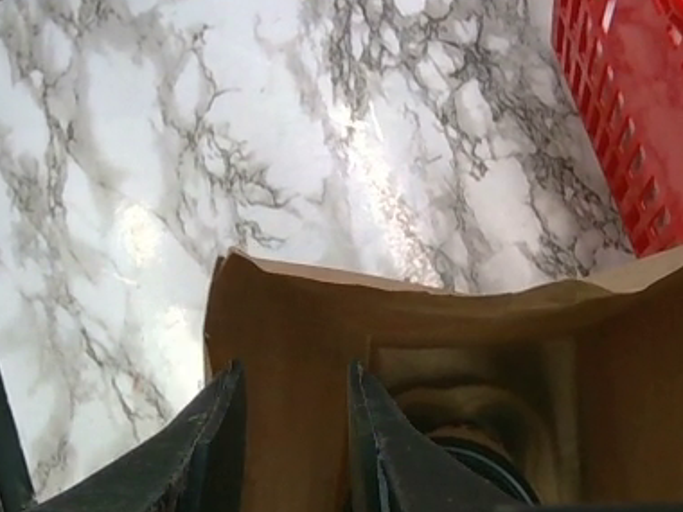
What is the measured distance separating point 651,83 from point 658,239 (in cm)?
9.6

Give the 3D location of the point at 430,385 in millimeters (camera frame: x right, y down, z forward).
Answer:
(51, 75, 408)

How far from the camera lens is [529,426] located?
393mm

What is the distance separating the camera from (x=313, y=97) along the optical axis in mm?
491

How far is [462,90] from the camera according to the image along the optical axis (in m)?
0.48

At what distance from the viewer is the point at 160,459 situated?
0.09 meters

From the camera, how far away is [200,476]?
91 millimetres

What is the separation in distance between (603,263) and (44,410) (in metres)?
0.38

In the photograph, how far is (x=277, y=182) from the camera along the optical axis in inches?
18.95

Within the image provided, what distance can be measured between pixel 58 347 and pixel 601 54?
0.38 m

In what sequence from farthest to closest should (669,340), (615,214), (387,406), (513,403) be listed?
(615,214), (513,403), (669,340), (387,406)

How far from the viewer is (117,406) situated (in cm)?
46.3

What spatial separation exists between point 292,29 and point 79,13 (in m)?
0.16

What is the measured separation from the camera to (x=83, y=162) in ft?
1.65

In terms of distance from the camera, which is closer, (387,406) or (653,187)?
(387,406)

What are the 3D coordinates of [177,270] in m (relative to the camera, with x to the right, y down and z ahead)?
(-0.112, 0.010, 0.477)

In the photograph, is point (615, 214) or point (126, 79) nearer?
point (615, 214)
